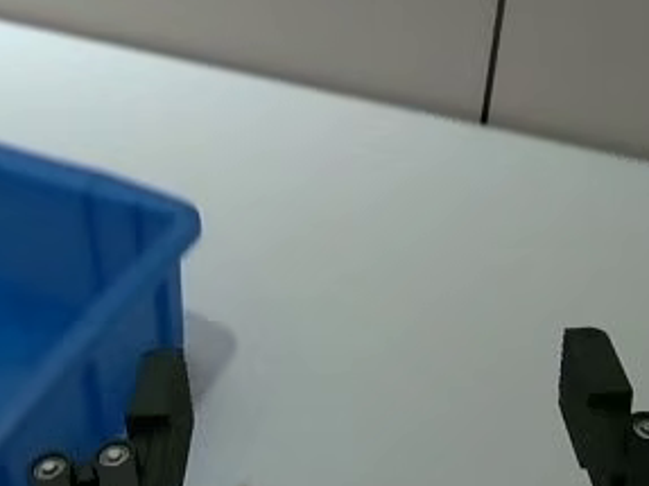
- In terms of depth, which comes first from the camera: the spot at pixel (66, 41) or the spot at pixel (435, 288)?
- Should be the spot at pixel (435, 288).
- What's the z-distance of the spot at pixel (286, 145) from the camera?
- The depth is 0.525 m.
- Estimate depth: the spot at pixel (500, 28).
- The depth is 0.515 m.
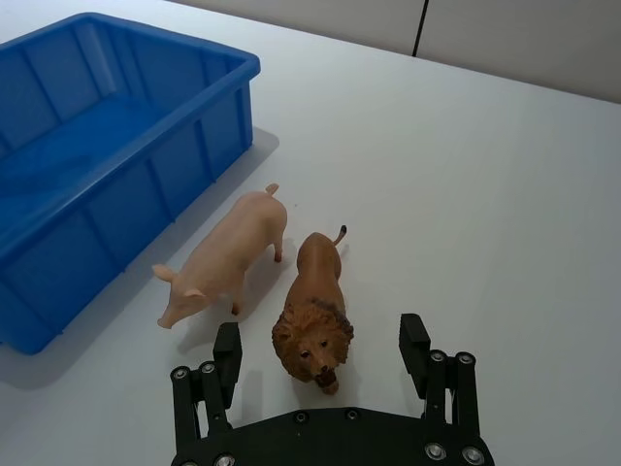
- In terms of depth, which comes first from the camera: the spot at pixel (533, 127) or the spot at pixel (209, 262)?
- Should be the spot at pixel (209, 262).
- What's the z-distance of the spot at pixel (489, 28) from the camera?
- The depth is 0.409 m.
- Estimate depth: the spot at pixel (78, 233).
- The depth is 0.191 m.
